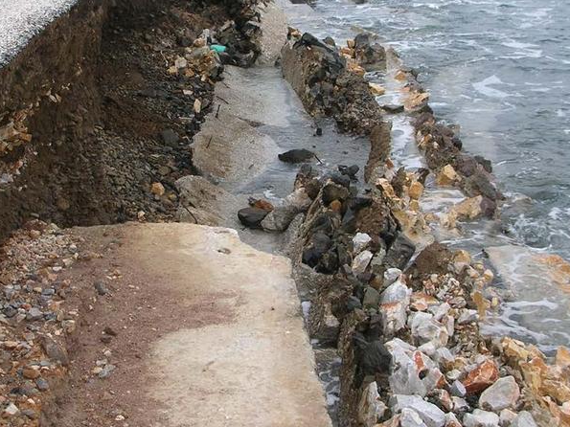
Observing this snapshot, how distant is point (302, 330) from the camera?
4.70 metres

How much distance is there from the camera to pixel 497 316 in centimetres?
640

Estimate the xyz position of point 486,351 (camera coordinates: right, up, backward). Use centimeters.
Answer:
(123, -85, -526)

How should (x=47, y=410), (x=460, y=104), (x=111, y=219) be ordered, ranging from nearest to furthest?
1. (x=47, y=410)
2. (x=111, y=219)
3. (x=460, y=104)

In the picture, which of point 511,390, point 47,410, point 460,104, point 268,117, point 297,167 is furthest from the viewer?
point 460,104

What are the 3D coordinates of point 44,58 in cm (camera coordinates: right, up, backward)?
(-190, 122, -634)

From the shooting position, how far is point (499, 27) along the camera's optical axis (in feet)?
60.9

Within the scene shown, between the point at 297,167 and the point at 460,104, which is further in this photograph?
the point at 460,104

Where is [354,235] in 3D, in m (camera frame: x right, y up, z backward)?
(0.56, -0.18, -6.72)

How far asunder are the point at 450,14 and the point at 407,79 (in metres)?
7.49

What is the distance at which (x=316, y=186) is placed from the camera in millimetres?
7611

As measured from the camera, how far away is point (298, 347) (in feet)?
14.9

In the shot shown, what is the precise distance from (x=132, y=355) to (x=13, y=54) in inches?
100

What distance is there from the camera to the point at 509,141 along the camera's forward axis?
11027mm

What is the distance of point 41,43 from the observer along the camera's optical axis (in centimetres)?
627

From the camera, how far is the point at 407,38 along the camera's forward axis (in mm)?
17140

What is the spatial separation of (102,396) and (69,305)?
713 millimetres

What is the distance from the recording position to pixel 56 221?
5.44m

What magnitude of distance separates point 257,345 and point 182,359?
0.45 m

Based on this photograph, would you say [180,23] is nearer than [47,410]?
No

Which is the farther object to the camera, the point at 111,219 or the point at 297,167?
the point at 297,167

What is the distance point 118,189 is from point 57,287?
1.97 meters

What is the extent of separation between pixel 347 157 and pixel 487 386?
4913mm
